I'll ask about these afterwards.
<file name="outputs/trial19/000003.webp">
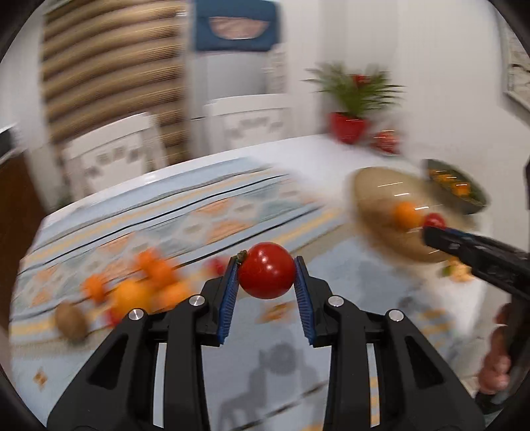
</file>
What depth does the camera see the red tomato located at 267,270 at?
Roughly 4.0 in.
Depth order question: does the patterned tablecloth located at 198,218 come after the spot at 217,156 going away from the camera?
No.
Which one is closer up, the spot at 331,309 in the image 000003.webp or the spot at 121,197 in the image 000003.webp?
The spot at 331,309 in the image 000003.webp.
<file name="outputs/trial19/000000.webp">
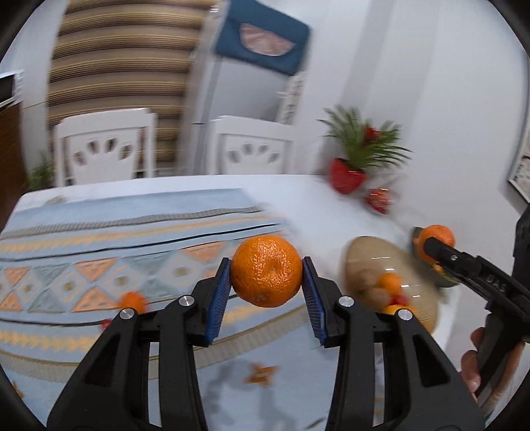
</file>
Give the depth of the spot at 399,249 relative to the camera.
Roughly 16.7 in.
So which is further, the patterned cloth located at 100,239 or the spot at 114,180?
The spot at 114,180.
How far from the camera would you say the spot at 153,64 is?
Roughly 42.8 in.
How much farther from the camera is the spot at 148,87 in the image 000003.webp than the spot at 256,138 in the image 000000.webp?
19.9 in.
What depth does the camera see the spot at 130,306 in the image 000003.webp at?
Roughly 7.0 in.
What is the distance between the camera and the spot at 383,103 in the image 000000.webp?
Roughly 26.5 in.
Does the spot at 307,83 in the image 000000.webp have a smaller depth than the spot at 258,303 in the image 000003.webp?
No.
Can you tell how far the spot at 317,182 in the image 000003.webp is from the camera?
Roughly 18.9 in.
